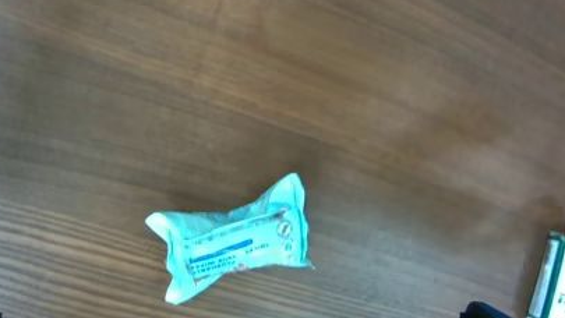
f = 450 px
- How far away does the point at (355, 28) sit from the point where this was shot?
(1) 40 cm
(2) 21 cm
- 1
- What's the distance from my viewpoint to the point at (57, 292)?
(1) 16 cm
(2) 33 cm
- 2
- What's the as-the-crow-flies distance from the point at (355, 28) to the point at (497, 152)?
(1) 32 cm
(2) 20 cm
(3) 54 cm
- 2
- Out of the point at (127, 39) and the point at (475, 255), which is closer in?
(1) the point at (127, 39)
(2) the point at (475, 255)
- 1
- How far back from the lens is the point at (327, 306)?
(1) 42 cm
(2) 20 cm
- 1
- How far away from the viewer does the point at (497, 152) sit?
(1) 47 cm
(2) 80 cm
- 1
